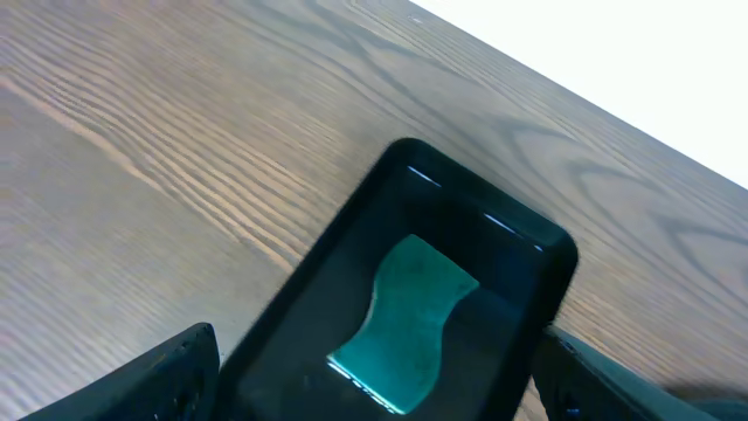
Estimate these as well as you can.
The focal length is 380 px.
Q: Does the hand have to go higher or lower in its camera image to point at the sponge at pixel (388,358)?
A: down
Q: Sideways, where's the sponge at pixel (388,358) compared to the fingertips? No need to be exact. Don't use digits.
A: nine millimetres to the right
Q: How far ahead of the fingertips is the sponge at pixel (388,358), measured along the gripper's pointing direction? No need to be exact. Don't use digits.
A: one hundred twenty-seven millimetres
